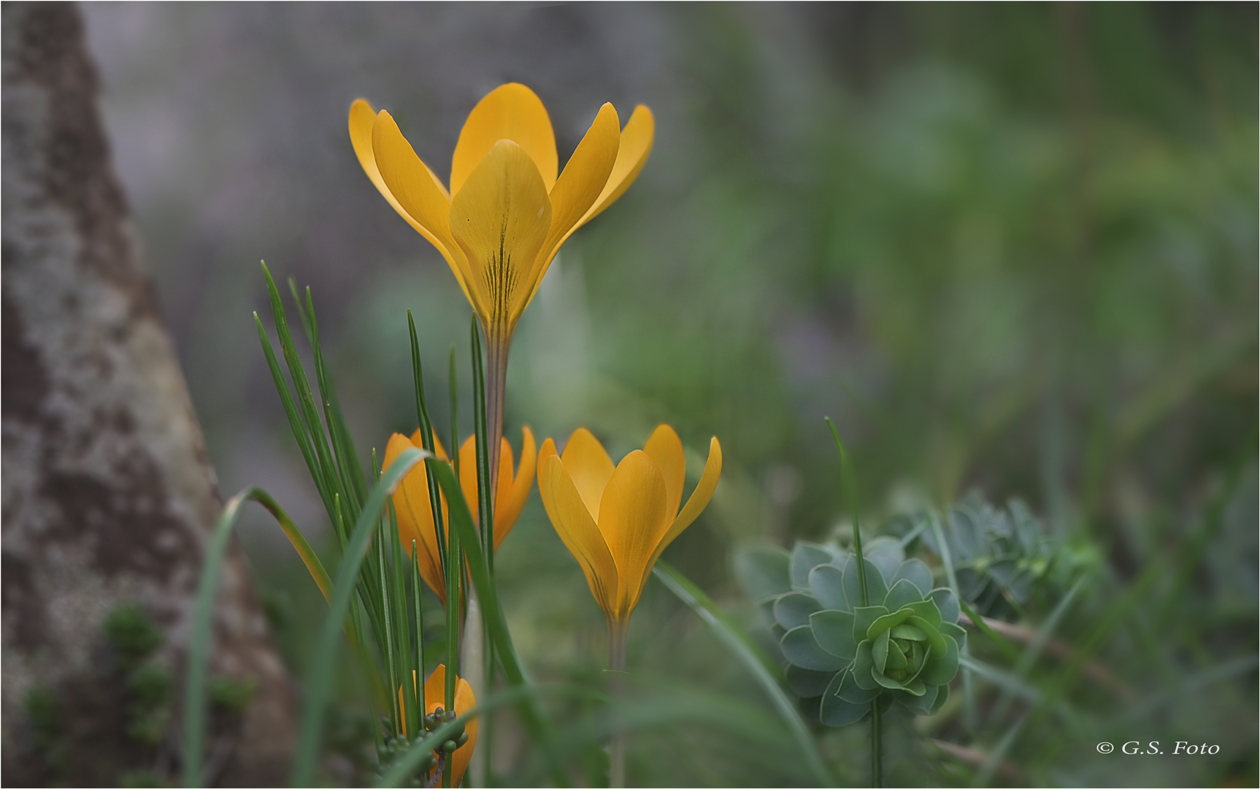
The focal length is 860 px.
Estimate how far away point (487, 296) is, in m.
0.164
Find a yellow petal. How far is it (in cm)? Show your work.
Location: (579, 187)
Edge pixels: (527, 302), (615, 111)
Apparent span = √((615 − 527)² + (302 − 111)²) = 210 px
Physical span ≈ 3.8 cm
Distance = focal length × physical span ÷ apparent span = 860 × 3.8 ÷ 210 = 15.6 cm
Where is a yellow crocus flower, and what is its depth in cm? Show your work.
Location: (504, 203)
Edge pixels: (493, 472), (546, 112)
Apparent span = √((546 − 493)² + (472 − 112)²) = 364 px
Physical span ≈ 6.7 cm
Distance = focal length × physical span ÷ apparent span = 860 × 6.7 ÷ 364 = 15.8 cm
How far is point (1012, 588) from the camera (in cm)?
21.0
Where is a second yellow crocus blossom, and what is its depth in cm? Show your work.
Location: (621, 511)
Edge pixels: (596, 601), (662, 425)
Apparent span = √((662 − 596)² + (601 − 425)²) = 188 px
Physical span ≈ 3.6 cm
Distance = focal length × physical span ÷ apparent span = 860 × 3.6 ÷ 188 = 16.5 cm
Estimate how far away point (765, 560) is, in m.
0.214
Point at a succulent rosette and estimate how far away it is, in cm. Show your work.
Location: (859, 628)
Edge pixels: (741, 562), (953, 679)
Apparent span = √((953 − 741)² + (679 − 562)²) = 242 px
Physical span ≈ 4.9 cm
Distance = focal length × physical span ÷ apparent span = 860 × 4.9 ÷ 242 = 17.4 cm
